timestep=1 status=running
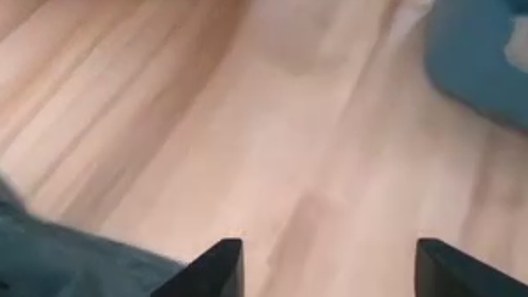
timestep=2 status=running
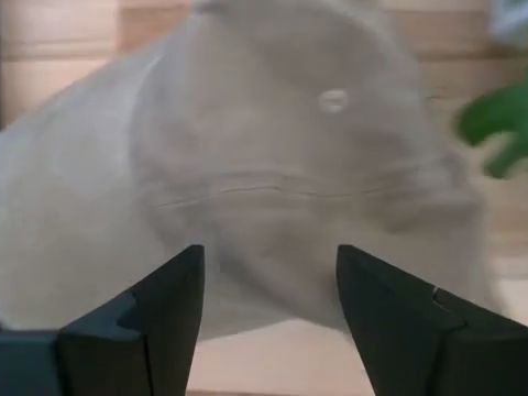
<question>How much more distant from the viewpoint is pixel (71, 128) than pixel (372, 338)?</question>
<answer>5.5 cm</answer>
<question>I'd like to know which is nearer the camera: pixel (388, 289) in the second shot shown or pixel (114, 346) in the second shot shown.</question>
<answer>Pixel (114, 346) in the second shot shown</answer>
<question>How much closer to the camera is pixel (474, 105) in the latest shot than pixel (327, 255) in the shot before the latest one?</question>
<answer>22.9 cm</answer>
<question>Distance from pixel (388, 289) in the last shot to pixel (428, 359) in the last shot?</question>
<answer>1.5 cm</answer>
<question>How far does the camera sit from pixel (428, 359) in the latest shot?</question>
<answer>6.5 cm</answer>
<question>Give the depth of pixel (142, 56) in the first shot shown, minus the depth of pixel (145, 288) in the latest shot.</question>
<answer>39.0 cm</answer>
